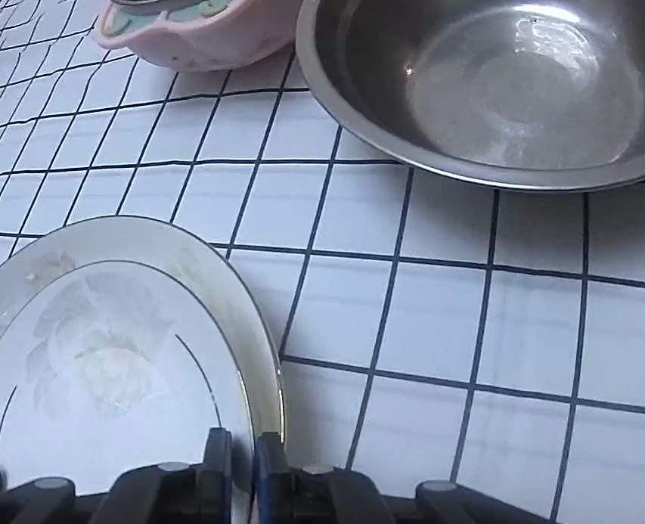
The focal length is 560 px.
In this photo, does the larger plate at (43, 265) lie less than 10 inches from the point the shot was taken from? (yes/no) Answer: Yes.
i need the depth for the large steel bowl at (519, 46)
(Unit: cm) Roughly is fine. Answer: 26 centimeters.
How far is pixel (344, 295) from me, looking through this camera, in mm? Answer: 227 millimeters.
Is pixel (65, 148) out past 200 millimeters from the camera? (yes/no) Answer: Yes.
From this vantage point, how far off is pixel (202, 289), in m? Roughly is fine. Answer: 0.19 meters.
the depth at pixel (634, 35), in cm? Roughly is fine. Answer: 23 centimeters.
